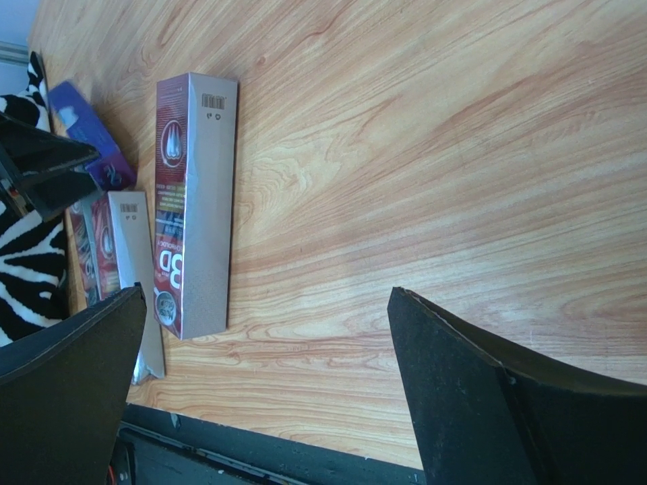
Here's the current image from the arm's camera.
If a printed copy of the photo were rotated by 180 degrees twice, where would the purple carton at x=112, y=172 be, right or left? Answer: left
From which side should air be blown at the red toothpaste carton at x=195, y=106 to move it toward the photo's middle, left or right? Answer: left
